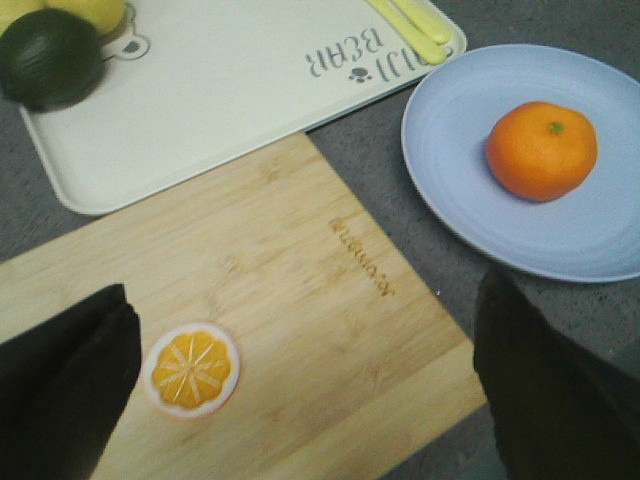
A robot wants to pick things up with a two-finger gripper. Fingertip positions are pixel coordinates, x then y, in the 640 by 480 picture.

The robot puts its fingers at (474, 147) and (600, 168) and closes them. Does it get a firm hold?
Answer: Yes

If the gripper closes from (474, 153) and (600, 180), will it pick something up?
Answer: Yes

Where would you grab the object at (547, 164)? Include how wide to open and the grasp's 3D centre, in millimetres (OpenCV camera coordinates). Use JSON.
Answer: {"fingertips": [[480, 127], [596, 187]], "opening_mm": 90, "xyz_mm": [156, -45, 358]}

